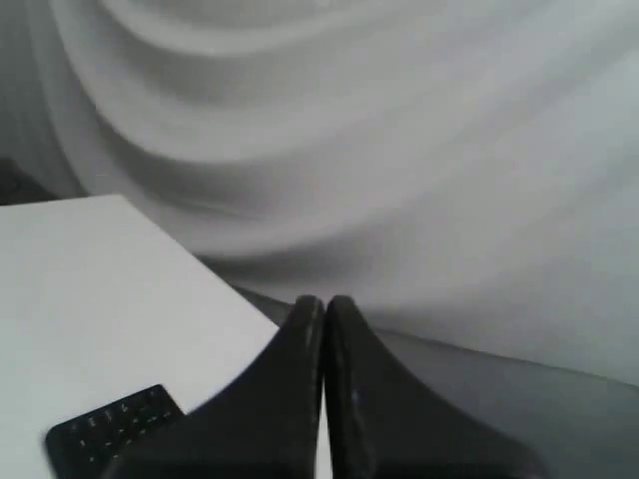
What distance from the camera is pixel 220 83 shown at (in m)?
1.03

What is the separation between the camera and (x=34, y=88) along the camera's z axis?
1469 mm

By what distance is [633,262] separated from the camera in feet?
2.35

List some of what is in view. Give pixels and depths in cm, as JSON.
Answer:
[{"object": "keyboard", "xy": [110, 424], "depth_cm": 58.9}]

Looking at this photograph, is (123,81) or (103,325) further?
(123,81)

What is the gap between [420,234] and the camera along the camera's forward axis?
0.89 meters

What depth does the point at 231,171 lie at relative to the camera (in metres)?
1.05

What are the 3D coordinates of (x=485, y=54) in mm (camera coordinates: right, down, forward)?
(266, -263, 791)

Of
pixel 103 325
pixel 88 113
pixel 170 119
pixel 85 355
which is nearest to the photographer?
pixel 85 355

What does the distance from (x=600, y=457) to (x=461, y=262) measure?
0.36m

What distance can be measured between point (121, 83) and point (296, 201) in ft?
1.84

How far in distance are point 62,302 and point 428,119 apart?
2.210 feet

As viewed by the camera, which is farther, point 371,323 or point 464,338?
point 371,323

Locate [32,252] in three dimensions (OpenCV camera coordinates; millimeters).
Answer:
(-512, 60, 888)

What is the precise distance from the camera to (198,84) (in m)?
1.06

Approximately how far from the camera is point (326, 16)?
2.923 feet

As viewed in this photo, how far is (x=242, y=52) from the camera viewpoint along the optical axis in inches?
38.91

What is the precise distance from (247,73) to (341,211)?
1.108 ft
